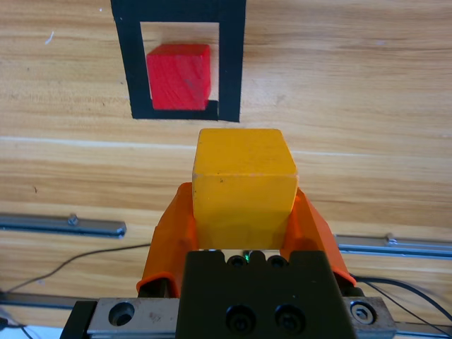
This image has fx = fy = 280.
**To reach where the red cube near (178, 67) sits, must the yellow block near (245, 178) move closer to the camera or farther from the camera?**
farther

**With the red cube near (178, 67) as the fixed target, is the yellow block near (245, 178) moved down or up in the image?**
up

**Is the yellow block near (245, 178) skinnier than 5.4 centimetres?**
yes

